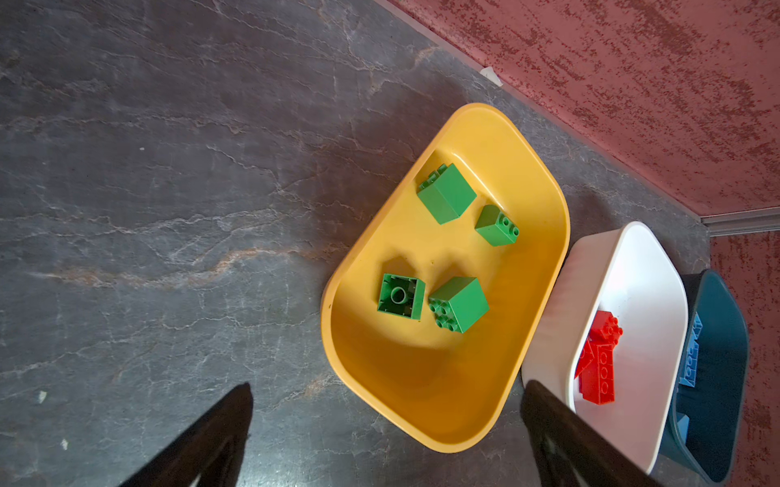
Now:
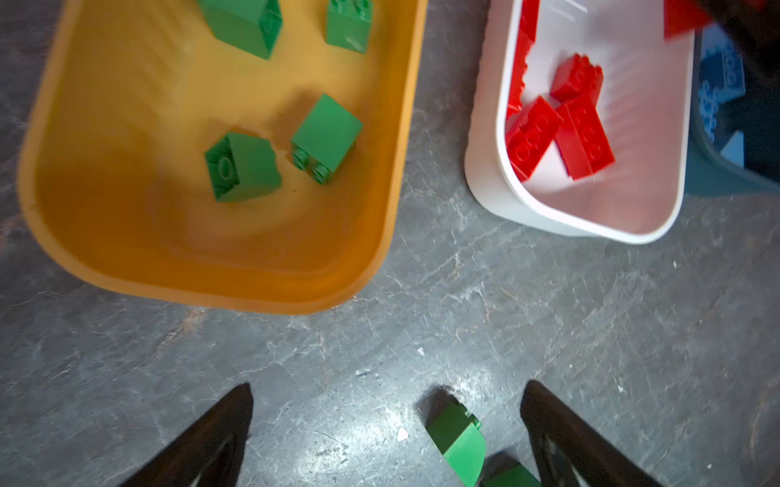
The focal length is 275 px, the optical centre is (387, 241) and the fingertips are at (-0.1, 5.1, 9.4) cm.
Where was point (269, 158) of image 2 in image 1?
[422, 296]
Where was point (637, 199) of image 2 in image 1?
[626, 440]
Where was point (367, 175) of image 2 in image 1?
[477, 344]
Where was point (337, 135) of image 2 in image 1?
[473, 308]
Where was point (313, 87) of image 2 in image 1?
[457, 253]
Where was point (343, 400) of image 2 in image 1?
out of view
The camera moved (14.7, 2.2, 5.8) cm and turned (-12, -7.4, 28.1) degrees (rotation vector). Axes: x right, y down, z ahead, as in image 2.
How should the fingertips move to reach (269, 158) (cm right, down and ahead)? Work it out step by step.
Same point in image 1: (422, 296)
Lens distortion: small
With the camera's turn undone = (422, 296) rotated by (12, 7.4, -28.1) degrees = (465, 209)
Disparity in x = 465 - 269 = 196 px
Pixels from centre = 465 - 387 = 78 px
Depth = (focal length × move right - pixels from centre × move ahead) / disparity = (275 × 14.7 - 78 × 5.8) / 196 = (4042.5 - 452.4) / 196 = 3590.1 / 196 = 18.3 cm
Right of the camera ≈ -7.9 cm
Down from the camera ≈ -5.2 cm
Offset = (right, down, depth) - fingertips = (-7.9, -5.2, 18.3) - (-0.1, 5.1, 9.4) = (-7.8, -10.3, 8.9) cm
Is that point where the fingertips would close? no
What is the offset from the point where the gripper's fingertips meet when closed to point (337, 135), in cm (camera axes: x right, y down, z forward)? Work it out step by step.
Same point in image 1: (473, 308)
Lens distortion: small
With the camera's turn undone = (473, 308) rotated by (12, 7.4, -28.1) degrees = (520, 195)
Disparity in x = 520 - 337 = 183 px
Pixels from centre = 520 - 387 = 133 px
Depth = (focal length × move right - pixels from centre × move ahead) / disparity = (275 × 14.7 - 133 × 5.8) / 183 = (4042.5 - 771.4) / 183 = 3271.1 / 183 = 17.9 cm
Right of the camera ≈ -3.2 cm
Down from the camera ≈ -6.4 cm
Offset = (right, down, depth) - fingertips = (-3.2, -6.4, 17.9) - (-0.1, 5.1, 9.4) = (-3.1, -11.5, 8.5) cm
Is that point where the fingertips would close? no
